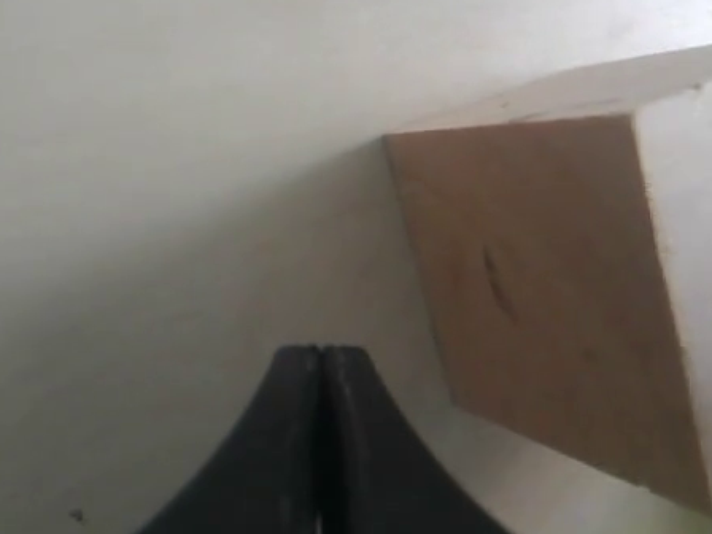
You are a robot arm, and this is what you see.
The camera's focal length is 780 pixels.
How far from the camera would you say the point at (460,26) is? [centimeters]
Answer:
21.1
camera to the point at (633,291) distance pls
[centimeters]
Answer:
14.5
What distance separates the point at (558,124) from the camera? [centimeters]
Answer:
14.5
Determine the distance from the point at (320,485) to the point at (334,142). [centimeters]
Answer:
10.8
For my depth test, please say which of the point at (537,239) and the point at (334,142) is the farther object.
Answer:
point at (334,142)
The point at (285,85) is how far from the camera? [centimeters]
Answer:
18.7
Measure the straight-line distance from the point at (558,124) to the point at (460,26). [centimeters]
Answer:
7.8
